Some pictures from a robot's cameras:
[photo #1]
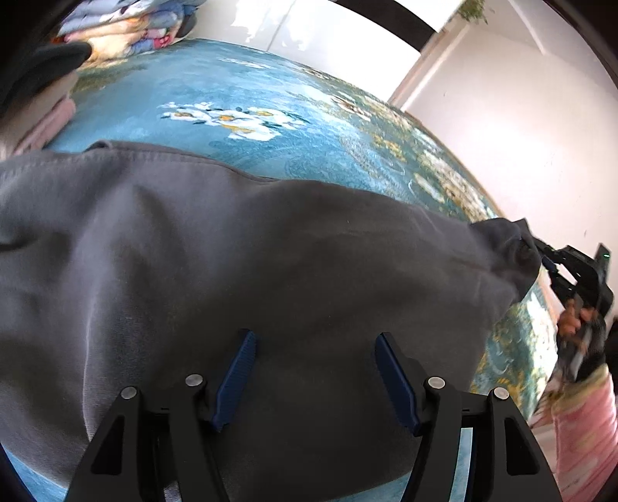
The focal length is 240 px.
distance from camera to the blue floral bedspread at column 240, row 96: 0.328 m
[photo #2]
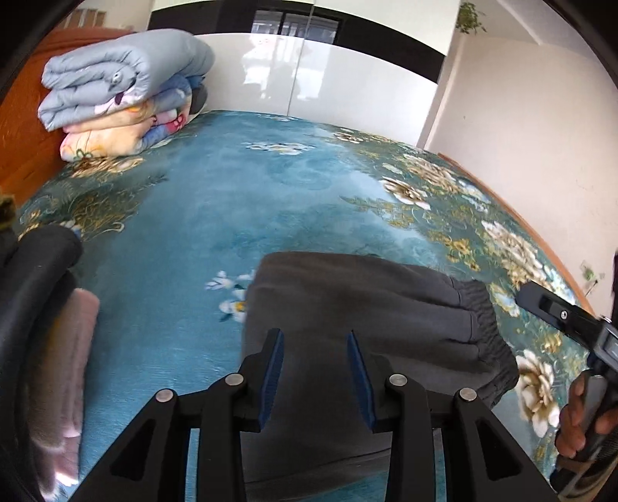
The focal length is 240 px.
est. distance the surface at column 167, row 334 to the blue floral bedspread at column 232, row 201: 0.267 m
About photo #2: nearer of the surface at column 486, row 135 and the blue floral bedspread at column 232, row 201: The blue floral bedspread at column 232, row 201
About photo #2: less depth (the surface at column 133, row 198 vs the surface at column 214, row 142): The surface at column 133, row 198
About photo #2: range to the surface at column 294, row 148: 0.659 m
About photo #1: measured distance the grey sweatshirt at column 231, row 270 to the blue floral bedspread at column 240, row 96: 0.380 m
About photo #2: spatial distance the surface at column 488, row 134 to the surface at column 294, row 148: 2.582 m
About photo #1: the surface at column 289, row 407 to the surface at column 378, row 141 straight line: 0.528 m
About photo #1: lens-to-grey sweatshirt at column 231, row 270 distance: 0.127 m
